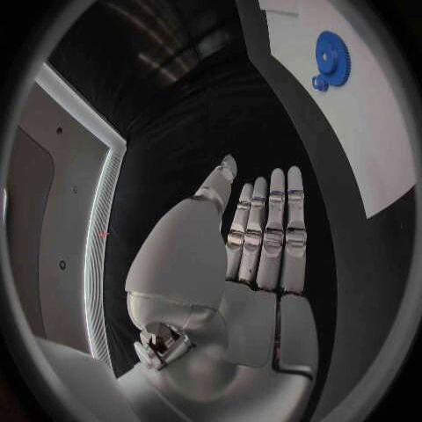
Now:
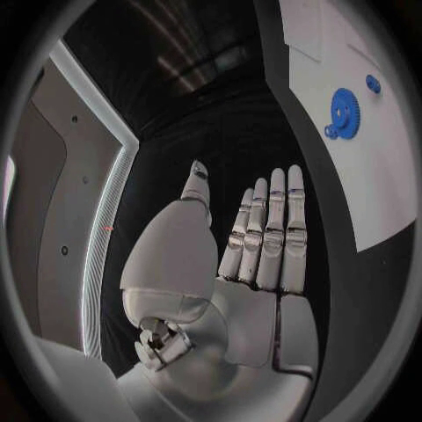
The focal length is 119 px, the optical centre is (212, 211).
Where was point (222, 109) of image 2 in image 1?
[208, 95]
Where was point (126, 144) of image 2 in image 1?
[113, 146]
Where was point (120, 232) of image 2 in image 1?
[115, 236]
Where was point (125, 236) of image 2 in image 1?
[120, 239]
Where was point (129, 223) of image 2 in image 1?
[123, 226]
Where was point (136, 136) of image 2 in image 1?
[122, 137]
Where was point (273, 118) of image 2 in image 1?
[261, 97]
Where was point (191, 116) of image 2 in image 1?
[176, 107]
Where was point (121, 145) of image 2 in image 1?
[108, 148]
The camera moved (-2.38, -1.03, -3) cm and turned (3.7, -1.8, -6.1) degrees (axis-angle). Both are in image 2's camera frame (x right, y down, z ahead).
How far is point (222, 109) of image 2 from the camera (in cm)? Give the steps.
Same point in image 1: (208, 95)
Lens distortion: too large to triangulate
Depth by eye ≈ 102.8 cm
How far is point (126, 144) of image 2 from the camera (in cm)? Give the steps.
Same point in image 1: (113, 146)
Lens distortion: too large to triangulate
Depth by eye ≈ 133.0 cm
